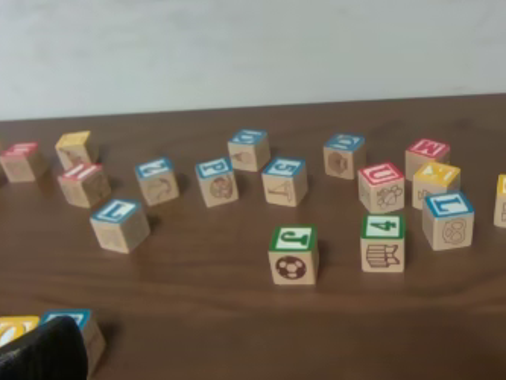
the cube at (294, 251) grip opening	0.033m
